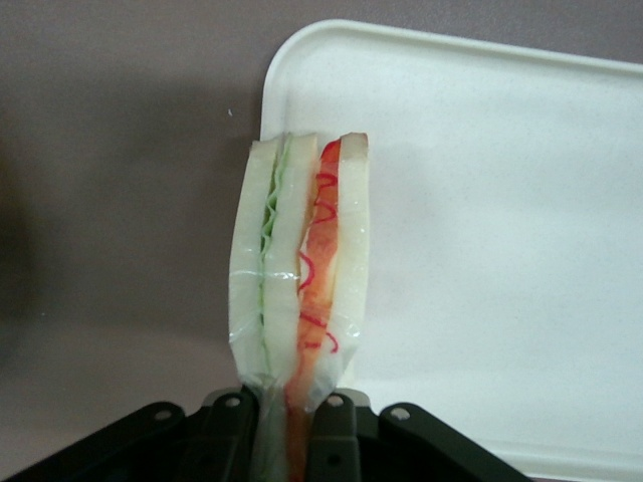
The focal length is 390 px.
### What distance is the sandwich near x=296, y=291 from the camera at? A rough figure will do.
12cm

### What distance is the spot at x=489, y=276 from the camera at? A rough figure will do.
23cm

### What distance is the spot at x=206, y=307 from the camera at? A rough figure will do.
24cm

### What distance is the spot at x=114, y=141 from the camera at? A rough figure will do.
20cm

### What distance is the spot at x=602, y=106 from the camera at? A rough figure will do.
20cm

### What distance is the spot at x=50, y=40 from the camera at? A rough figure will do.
19cm

